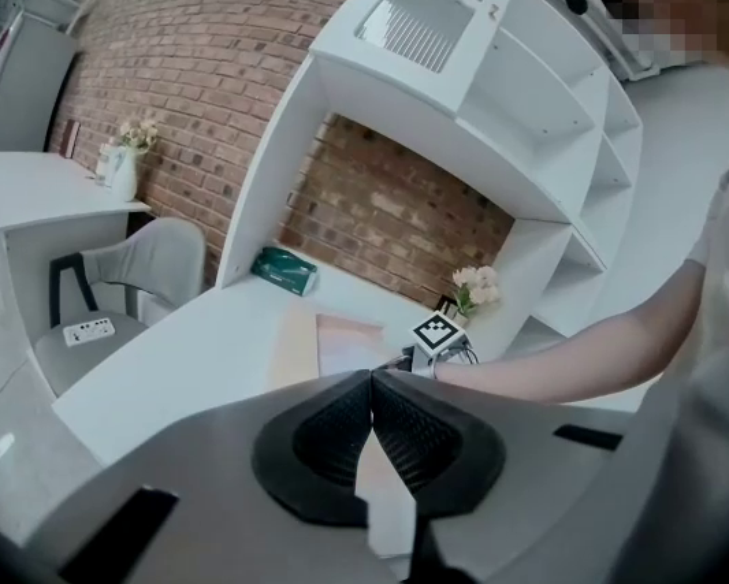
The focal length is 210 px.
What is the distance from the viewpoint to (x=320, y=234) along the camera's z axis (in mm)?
660

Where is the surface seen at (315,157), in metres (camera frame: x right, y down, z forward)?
(-0.159, -0.422, 0.564)

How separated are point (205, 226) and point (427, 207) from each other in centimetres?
79.7

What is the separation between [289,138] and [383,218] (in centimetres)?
37.8

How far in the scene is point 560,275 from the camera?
0.593m

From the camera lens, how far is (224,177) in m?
0.567

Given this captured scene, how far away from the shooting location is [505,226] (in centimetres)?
66.7

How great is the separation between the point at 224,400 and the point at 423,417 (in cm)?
26.2

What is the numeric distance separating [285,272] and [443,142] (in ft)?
1.655

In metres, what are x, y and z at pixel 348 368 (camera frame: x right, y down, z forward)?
(-0.031, 0.146, 0.383)

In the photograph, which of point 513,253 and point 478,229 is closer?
point 513,253

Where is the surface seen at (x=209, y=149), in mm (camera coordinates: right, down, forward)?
(-549, -483, 524)

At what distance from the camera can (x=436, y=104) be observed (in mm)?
266

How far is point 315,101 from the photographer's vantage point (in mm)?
349

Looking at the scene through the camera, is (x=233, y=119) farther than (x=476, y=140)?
Yes

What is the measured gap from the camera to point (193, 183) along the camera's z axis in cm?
56.4

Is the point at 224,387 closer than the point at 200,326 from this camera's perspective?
Yes

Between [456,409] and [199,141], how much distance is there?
3.132ft

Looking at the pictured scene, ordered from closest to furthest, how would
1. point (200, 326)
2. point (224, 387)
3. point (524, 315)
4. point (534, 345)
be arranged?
point (224, 387) → point (200, 326) → point (524, 315) → point (534, 345)

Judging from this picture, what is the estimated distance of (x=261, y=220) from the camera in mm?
449

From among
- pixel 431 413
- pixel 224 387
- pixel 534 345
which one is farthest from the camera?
pixel 534 345

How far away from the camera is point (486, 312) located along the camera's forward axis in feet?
1.940

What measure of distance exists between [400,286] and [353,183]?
390 mm
